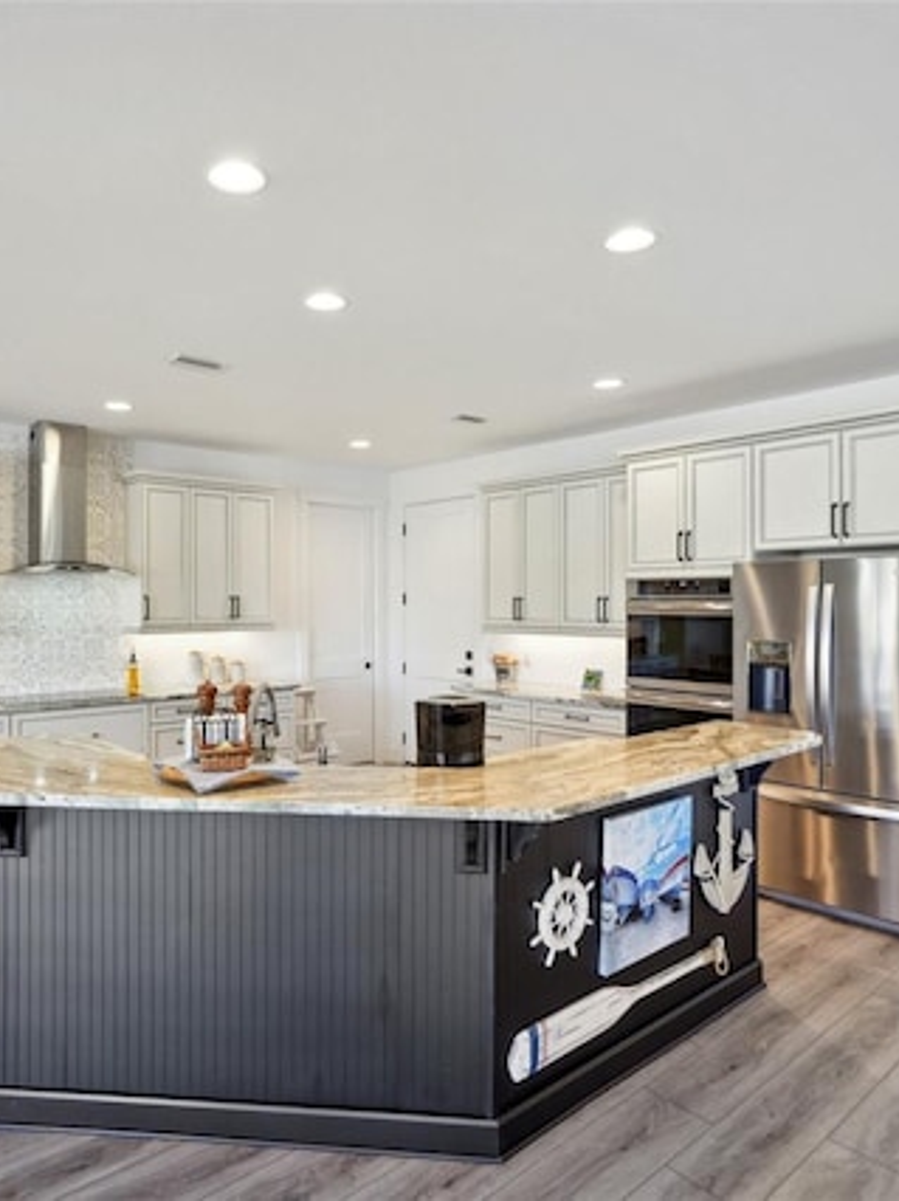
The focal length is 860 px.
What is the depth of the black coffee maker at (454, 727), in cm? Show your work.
Opposite edges: (415, 732), (485, 732)
Real span ≈ 22.3 cm
Span in pixels = 485 - 415 = 70 px
Depth = focal length * real span / span in pixels = 860 * 22.3 / 70 = 274.0 cm
